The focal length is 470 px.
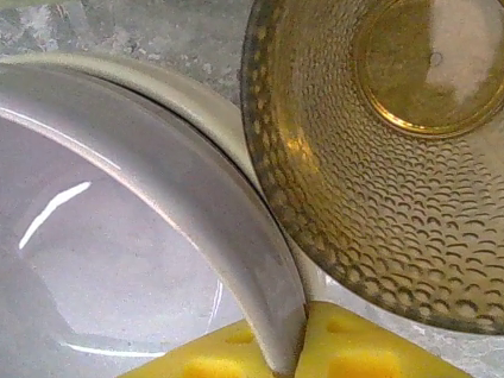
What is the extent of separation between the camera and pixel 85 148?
0.209ft

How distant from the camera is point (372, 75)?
13.6cm

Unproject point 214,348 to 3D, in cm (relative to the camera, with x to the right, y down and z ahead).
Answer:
(-0.6, 2.5, 7.7)

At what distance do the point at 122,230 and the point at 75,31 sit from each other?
0.237 feet

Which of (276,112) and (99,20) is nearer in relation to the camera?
(276,112)

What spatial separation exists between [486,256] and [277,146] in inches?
1.73

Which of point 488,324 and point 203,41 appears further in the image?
point 203,41

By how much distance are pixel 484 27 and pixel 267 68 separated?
0.290 ft

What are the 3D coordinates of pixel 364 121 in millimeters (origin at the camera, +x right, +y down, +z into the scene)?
(32, -19, 130)

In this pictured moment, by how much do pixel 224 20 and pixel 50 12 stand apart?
0.061 metres

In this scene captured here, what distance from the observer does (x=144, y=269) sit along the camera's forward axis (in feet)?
0.457

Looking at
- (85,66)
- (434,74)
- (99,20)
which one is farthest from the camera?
(99,20)

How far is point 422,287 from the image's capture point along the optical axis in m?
0.076

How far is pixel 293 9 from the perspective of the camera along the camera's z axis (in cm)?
7.0

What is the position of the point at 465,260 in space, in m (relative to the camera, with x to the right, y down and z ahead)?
(0.039, 0.013, 0.083)

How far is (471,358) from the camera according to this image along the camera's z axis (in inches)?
6.35

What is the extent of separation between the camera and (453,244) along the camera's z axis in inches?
3.45

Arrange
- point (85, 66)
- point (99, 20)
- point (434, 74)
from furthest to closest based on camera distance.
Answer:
point (99, 20), point (434, 74), point (85, 66)

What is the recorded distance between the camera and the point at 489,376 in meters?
0.162

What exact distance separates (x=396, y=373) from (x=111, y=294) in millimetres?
99

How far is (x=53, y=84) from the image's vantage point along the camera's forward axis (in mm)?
74

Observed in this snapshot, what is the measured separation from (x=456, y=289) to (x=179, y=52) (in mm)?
112

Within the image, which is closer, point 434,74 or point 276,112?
point 276,112
